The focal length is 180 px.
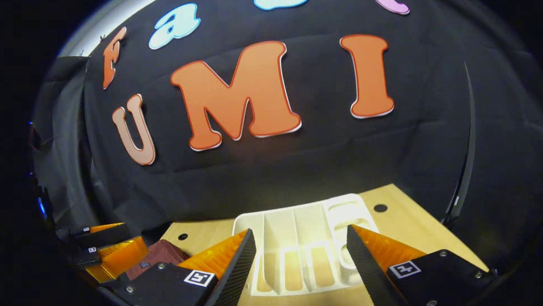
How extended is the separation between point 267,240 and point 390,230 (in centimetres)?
37.9

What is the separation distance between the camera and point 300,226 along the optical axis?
443 mm

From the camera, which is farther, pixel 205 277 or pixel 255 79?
pixel 255 79

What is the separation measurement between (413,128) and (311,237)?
0.534 metres

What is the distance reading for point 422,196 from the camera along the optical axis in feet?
1.993

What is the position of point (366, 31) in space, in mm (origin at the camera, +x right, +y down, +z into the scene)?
(263, -416, 361)

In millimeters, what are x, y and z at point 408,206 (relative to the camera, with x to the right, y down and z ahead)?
(483, 221, 483)

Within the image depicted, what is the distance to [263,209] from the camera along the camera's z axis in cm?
65.6

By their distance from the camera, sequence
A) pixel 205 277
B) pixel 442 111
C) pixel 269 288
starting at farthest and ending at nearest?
pixel 442 111
pixel 269 288
pixel 205 277

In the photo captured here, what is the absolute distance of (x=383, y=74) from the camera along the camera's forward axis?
0.405m

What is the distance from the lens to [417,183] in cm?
58.8

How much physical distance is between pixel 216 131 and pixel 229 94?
0.124m

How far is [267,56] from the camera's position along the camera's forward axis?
0.410 metres

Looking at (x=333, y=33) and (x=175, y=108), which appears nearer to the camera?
(x=333, y=33)

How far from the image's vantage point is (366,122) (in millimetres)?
469

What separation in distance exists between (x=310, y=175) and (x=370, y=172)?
226 mm

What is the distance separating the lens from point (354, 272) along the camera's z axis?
0.234 metres
